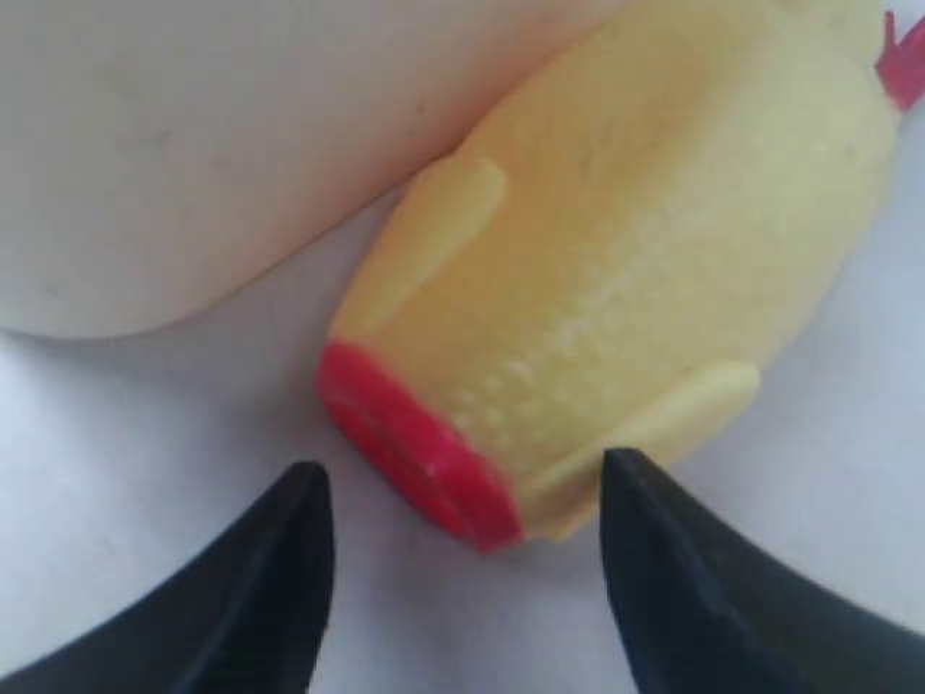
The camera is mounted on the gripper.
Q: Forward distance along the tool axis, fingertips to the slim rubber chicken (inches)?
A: 0.5 in
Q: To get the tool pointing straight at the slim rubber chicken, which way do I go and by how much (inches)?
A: Right by 0.8 in / up by 1.4 in
